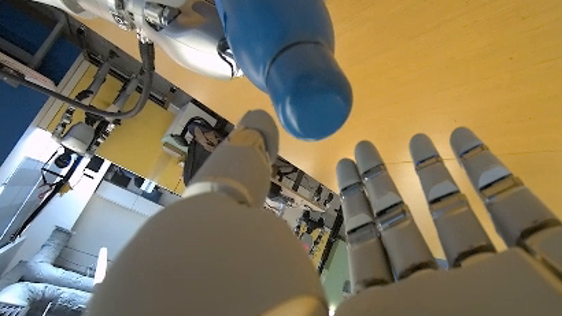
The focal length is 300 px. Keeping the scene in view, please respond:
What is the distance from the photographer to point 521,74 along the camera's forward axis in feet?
1.230

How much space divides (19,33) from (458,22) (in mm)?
5584

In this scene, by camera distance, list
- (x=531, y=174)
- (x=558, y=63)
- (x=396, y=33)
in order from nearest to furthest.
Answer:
(x=558, y=63) < (x=396, y=33) < (x=531, y=174)

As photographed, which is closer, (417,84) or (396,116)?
(417,84)

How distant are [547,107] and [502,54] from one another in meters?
0.117

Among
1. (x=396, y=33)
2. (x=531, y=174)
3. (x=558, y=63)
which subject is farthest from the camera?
(x=531, y=174)

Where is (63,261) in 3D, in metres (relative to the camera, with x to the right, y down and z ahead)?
(-4.176, 1.945, 6.833)

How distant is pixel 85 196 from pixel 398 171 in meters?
7.501

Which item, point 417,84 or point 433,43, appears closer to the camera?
point 433,43

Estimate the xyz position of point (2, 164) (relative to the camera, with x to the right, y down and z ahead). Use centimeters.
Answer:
(-302.9, 11.2, 410.8)

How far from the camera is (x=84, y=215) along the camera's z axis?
23.049ft

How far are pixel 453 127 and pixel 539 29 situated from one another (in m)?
0.245

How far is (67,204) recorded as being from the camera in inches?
272.30

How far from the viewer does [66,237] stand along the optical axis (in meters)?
6.846

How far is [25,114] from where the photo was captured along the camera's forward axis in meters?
4.236

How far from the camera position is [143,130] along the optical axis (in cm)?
518.1

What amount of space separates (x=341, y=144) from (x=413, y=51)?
42.7cm

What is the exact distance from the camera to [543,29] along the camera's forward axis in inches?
12.40

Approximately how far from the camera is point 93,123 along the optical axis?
436.3 cm

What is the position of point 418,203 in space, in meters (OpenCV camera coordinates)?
(0.458, 0.136, 0.933)

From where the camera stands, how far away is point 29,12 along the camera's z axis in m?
4.733

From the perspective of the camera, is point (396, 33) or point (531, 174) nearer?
point (396, 33)

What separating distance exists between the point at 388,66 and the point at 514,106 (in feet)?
0.680
